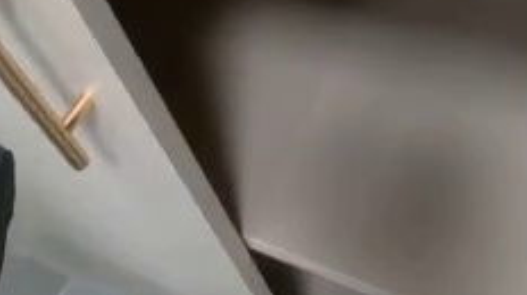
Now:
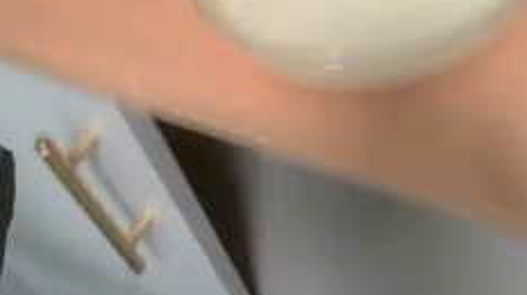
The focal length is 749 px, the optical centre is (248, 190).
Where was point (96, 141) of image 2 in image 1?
out of view
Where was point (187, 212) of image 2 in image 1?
[132, 81]
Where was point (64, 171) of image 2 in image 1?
out of view
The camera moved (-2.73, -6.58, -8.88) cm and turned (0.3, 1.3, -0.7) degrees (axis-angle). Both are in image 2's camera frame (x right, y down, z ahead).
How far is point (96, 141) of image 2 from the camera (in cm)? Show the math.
Same point in image 1: out of view, so can't triangulate
Estimated depth: about 41.0 cm
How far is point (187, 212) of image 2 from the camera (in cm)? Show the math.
Same point in image 1: (132, 81)
Lens distortion: small
Corrected for the turn = (132, 81) rotated by (-0.3, -1.3, 0.7) degrees = (116, 83)
Shift in y = 83 - 212 = -129 px
Pixels from centre = 83 - 190 = -107 px
Depth = (focal length * move down - pixels from centre * move ahead) / shift = (749 * (-6.58) - (-107) * (-8.88)) / (-129) = (-4928.42 - 950.16) / (-129) = -5878.58 / (-129) = 45.6 cm
